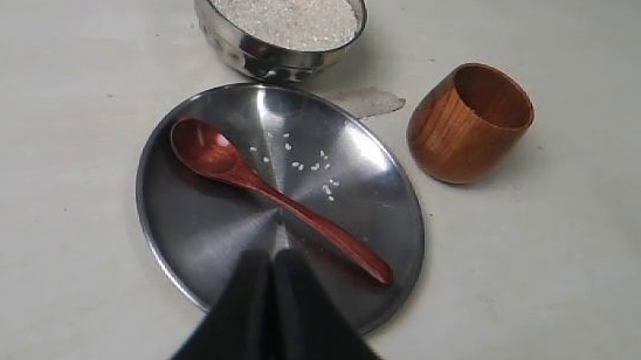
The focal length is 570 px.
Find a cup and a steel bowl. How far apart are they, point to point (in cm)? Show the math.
Cup: at (473, 117), depth ~ 41.5 cm
Steel bowl: at (262, 61), depth ~ 41.9 cm
Difference in the image plane ~ 15.7 cm
Depth difference = 41.9 - 41.5 = 0.4 cm
Straight-line distance = sqrt(difference in the image plane**2 + depth difference**2) = sqrt(15.7**2 + 0.4**2) = 15.7 cm
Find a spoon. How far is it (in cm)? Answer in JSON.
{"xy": [200, 144], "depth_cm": 40.2}
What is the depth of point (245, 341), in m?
0.081
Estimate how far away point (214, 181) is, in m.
0.397
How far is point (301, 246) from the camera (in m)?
0.389
